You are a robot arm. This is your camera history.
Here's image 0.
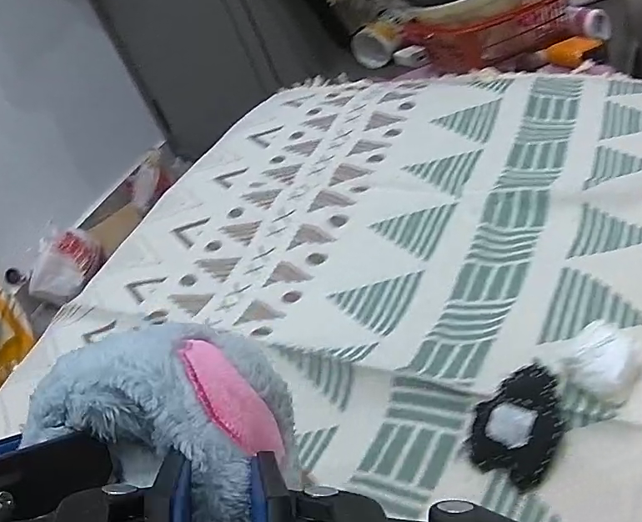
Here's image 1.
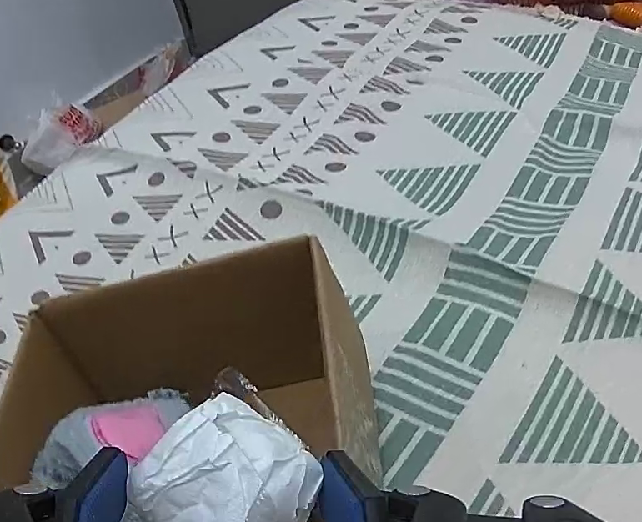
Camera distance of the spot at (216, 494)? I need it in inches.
4.9 in
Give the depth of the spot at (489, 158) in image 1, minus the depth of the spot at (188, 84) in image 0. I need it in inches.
-46.5 in
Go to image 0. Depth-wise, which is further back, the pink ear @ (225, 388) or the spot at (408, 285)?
the spot at (408, 285)
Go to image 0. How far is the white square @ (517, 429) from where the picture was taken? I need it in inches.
12.7 in
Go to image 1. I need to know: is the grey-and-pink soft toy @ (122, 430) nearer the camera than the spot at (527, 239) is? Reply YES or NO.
YES
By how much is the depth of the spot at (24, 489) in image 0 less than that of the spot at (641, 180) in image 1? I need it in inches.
11.2 in
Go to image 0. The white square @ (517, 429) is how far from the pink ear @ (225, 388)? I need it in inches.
9.1 in
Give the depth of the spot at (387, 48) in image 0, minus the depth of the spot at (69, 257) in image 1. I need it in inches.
16.1 in
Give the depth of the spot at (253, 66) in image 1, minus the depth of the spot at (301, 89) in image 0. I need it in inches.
-7.9 in
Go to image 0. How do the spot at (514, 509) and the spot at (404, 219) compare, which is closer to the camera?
the spot at (514, 509)
